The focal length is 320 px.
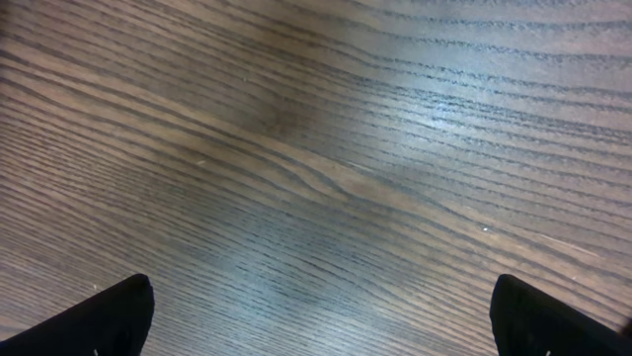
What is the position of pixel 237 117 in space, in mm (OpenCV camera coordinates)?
(-40, -31, 159)

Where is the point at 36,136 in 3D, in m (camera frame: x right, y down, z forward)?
(-0.151, -0.023, 0.170)

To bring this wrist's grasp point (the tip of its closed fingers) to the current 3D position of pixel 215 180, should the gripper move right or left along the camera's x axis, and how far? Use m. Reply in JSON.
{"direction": "left", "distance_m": 0.052}

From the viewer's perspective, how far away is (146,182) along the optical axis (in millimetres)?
171

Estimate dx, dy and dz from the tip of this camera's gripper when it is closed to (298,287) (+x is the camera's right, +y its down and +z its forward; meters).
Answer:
(-0.010, 0.026, 0.082)

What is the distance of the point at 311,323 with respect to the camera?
0.598ft

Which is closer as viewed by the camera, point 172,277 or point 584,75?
point 584,75

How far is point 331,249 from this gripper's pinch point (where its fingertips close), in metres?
0.076

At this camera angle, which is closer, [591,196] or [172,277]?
[591,196]

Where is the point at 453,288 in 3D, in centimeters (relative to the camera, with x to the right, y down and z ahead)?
(7.2, 5.8, 17.0)

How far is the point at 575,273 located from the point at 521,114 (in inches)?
3.47

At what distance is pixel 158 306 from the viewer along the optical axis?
0.188m

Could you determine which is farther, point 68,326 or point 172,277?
point 172,277

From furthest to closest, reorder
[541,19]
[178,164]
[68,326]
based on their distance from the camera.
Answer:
[178,164] → [541,19] → [68,326]

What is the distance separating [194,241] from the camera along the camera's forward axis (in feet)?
0.579

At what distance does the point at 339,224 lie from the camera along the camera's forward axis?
167 millimetres

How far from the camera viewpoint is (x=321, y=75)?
15.1 centimetres

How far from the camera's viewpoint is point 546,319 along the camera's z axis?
0.218 ft

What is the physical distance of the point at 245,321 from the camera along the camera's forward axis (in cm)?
18.6

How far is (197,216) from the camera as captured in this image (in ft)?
0.567

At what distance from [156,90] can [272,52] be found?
62 mm

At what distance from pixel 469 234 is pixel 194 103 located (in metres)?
0.154

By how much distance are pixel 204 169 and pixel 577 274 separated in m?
0.199

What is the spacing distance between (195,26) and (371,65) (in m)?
0.086

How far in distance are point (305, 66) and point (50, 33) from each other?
12.8 centimetres

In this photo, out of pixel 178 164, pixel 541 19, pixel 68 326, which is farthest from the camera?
pixel 178 164

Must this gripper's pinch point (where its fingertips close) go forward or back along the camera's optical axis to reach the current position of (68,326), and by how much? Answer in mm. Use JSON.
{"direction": "back", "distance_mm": 29}
